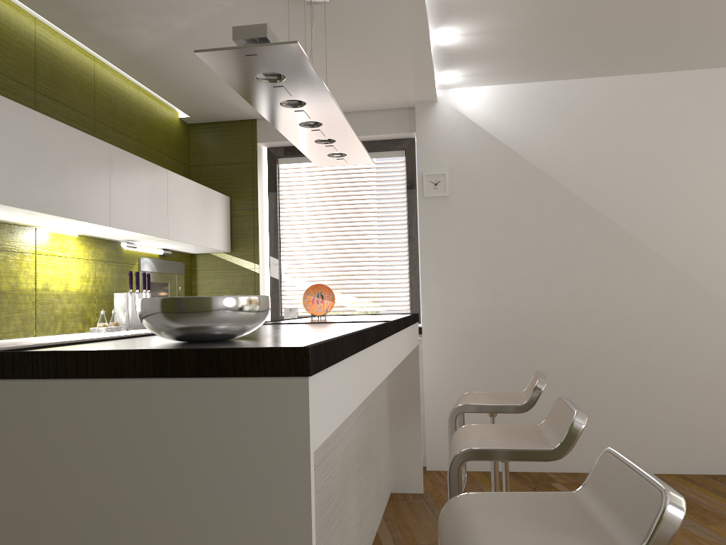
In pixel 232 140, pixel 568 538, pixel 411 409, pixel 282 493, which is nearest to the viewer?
pixel 282 493

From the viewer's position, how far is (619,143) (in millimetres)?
4393

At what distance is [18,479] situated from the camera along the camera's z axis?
122 centimetres

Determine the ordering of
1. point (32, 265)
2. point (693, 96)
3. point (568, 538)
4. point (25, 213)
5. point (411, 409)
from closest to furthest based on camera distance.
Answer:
point (568, 538) < point (25, 213) < point (32, 265) < point (411, 409) < point (693, 96)

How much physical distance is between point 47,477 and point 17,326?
6.80 ft

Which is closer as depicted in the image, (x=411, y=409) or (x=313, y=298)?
(x=313, y=298)

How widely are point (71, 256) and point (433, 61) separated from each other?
8.17 feet

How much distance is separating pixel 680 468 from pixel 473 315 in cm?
171

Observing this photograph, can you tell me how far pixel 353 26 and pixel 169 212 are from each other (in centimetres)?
157

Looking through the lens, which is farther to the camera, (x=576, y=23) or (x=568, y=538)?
(x=576, y=23)

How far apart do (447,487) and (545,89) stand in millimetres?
2837

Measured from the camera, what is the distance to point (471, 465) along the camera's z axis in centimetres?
445

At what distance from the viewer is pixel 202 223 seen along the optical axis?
172 inches

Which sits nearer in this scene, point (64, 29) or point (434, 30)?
point (64, 29)

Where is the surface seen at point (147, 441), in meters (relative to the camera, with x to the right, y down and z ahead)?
(-0.40, 0.32, 1.18)

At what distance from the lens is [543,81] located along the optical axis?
14.7 feet

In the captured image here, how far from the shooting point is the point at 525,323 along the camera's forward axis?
444cm

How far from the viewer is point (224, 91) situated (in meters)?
4.28

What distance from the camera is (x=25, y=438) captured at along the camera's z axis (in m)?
1.22

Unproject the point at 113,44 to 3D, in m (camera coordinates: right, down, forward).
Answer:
(-1.37, -1.25, 3.46)

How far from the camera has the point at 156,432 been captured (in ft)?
3.87

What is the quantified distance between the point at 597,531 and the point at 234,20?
9.47 feet

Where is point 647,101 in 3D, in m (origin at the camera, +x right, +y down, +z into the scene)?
(1.98, -1.19, 4.37)
